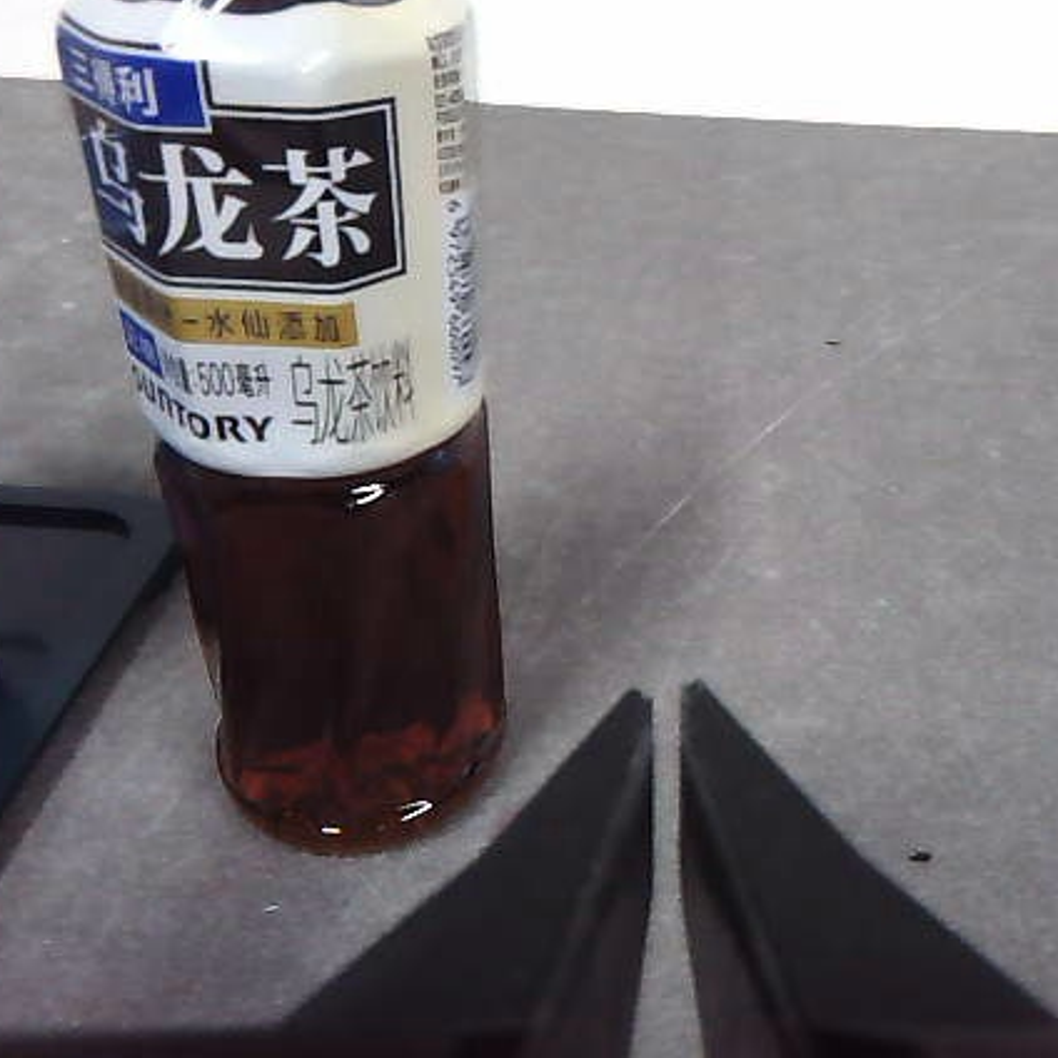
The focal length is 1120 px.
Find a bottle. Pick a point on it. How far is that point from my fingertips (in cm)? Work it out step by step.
Where the fingertips would meet: pixel (670, 725), depth: about 12.3 cm
Bottle: pixel (268, 58), depth: about 15.4 cm
Ahead = object depth - fingertip depth = 15.4 - 12.3 = 3.1 cm
Right of the fingertips: about -5.4 cm
Down from the fingertips: about -8.4 cm
Total distance = sqrt(ahead^2 + right^2 + down^2) = sqrt(3.1^2 + (-5.4)^2 + (-8.4)^2) = 10.5 cm
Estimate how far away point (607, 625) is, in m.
0.31
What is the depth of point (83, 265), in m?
0.47
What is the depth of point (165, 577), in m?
0.31
